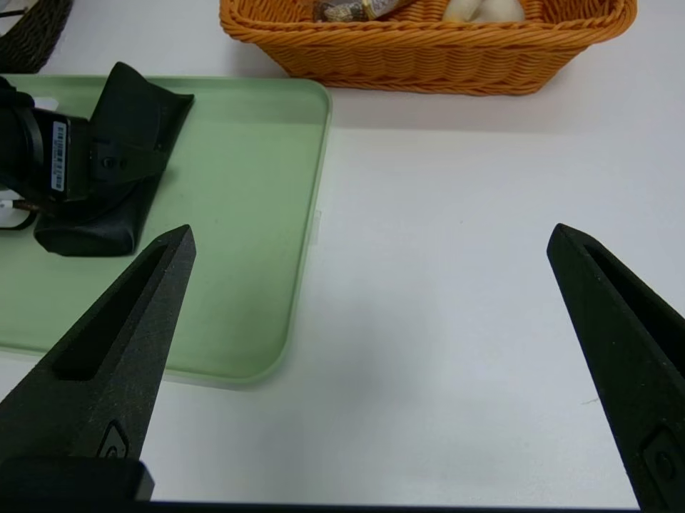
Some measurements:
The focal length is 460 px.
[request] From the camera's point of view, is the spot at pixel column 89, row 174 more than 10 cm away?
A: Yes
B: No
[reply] A
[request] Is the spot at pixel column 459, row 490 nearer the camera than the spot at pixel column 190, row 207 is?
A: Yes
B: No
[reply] A
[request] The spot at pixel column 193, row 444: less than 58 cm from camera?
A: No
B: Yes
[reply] B
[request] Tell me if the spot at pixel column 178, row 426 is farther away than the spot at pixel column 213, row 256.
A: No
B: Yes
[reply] A
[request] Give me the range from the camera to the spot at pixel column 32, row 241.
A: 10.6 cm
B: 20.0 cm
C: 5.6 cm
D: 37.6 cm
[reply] D
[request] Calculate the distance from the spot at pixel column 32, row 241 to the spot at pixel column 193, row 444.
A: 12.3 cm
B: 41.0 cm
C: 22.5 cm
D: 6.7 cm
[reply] C
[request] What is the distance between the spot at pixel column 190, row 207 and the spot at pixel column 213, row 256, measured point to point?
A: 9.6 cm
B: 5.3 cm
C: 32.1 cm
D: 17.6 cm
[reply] B
